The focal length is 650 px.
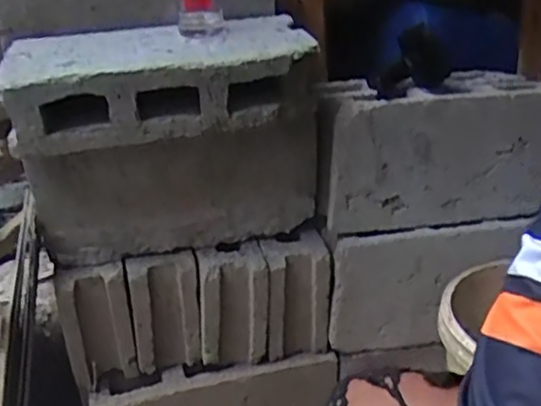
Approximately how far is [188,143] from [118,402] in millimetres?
414

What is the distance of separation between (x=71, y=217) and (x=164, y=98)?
0.24 m

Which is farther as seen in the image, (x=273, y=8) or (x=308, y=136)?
(x=273, y=8)

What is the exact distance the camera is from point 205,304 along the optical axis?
96.9cm

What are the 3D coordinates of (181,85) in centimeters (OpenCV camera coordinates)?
(-11.2, -14.8, 81.8)

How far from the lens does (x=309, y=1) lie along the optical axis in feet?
3.56

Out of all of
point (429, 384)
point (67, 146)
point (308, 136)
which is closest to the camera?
point (429, 384)

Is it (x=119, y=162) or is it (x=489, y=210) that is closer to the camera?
(x=119, y=162)

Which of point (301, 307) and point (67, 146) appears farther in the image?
point (301, 307)

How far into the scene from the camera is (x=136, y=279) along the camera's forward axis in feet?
3.08

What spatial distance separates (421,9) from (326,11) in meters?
0.16

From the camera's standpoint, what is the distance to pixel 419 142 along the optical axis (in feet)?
3.20

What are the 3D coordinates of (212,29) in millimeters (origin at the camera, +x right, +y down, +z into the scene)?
(-83, -250, 936)

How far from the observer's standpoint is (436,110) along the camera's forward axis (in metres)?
0.97

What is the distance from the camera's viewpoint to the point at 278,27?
0.96 meters

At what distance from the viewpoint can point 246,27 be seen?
96.0 centimetres

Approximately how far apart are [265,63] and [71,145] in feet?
0.87

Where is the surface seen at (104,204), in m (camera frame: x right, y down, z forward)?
(-0.235, 0.002, 0.917)

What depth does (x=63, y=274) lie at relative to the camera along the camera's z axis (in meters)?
0.92

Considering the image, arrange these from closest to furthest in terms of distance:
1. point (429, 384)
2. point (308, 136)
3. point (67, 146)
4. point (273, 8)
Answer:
1. point (429, 384)
2. point (67, 146)
3. point (308, 136)
4. point (273, 8)

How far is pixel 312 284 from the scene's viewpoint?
1011 millimetres

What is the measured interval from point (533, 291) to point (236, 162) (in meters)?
0.58

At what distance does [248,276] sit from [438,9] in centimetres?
56.4
